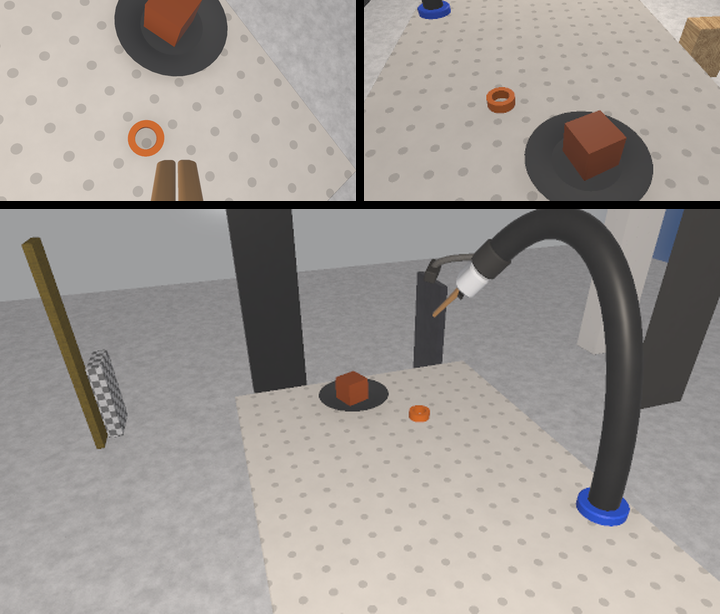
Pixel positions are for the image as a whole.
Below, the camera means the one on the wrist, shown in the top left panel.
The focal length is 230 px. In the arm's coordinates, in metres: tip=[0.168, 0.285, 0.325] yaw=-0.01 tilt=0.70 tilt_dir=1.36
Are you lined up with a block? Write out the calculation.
Block: at (170, 18)
Going straight down, the gripper lands at: (147, 152)
Error right in the image ≈ 0.026 m
Error up in the image ≈ 0.184 m
Image right, in the arm's axes = (cos(yaw), sin(yaw)) = (cos(-0.01), sin(-0.01)) = (1.000, -0.010)
Image up, in the arm's axes = (-sin(yaw), cos(yaw)) = (0.010, 1.000)
Move = error right · image right + error up · image up = 0.026 · (1.000, -0.010) + 0.184 · (0.010, 1.000) = (0.028, 0.184) m
New position = tip + move = (0.168, 0.285) + (0.028, 0.184) = (0.196, 0.469) m
Distance to move = √(0.028² + 0.184²) = 0.186 m
Lined up (within 0.02 m)? 0.186 ≥ 0.02, so no
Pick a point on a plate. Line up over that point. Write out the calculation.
Plate: at (162, 53)
Going straight down, the gripper lands at: (147, 152)
Error right in the image ≈ 0.021 m
Error up in the image ≈ 0.156 m
Image right, in the arm's axes = (cos(yaw), sin(yaw)) = (cos(-0.01), sin(-0.01)) = (1.000, -0.010)
Image up, in the arm's axes = (-sin(yaw), cos(yaw)) = (0.010, 1.000)
Move = error right · image right + error up · image up = 0.021 · (1.000, -0.010) + 0.156 · (0.010, 1.000) = (0.023, 0.156) m
New position = tip + move = (0.168, 0.285) + (0.023, 0.156) = (0.191, 0.441) m
Distance to move = √(0.023² + 0.156²) = 0.158 m
Lined up to begin with (within 0.02 m)? 0.158 ≥ 0.02, so no
